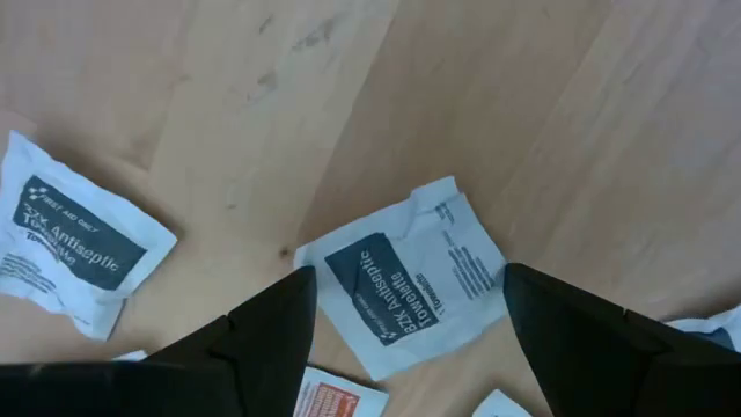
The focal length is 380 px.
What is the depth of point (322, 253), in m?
0.113
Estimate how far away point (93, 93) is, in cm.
10.2
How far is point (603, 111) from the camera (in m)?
0.095
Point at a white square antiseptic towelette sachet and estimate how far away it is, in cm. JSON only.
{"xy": [403, 272], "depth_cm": 11.3}
